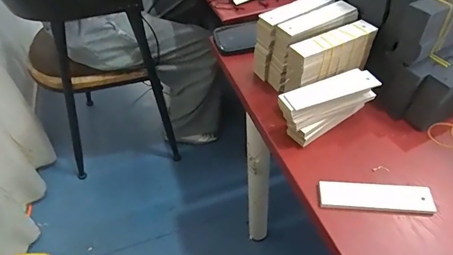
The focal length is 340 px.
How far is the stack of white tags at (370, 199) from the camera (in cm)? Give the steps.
Opposite edges: (318, 193), (433, 201)
Real size ≈ 13.5 cm
Size in pixels = √((433 - 318)² + (201 - 193)²) = 115 px
Distance from the camera = focal length × real size / size in pixels = 340 × 13.5 / 115 = 39.9 cm
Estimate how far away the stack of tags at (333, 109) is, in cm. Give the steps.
Opposite edges: (283, 117), (381, 82)
Real size ≈ 14.2 cm
Size in pixels = √((381 - 283)² + (117 - 82)²) = 104 px
Distance from the camera = focal length × real size / size in pixels = 340 × 14.2 / 104 = 46.4 cm
